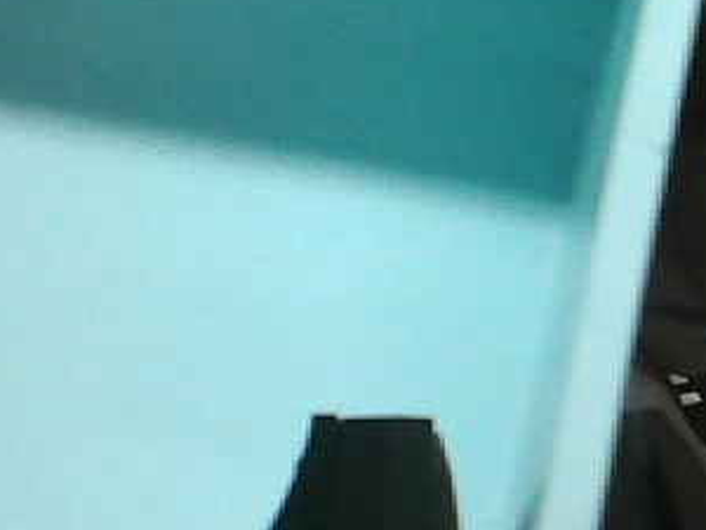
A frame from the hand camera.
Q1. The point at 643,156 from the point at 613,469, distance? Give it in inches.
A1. Approximately 1.4 in.

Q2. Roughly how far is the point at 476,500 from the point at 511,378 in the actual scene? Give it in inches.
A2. Estimated: 1.0 in.

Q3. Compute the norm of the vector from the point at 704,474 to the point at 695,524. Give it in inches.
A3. About 0.5 in apart.

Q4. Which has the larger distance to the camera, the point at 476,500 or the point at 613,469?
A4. The point at 476,500 is the farther one.

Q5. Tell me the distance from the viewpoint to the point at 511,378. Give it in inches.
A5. It's roughly 8.9 in from the lens.

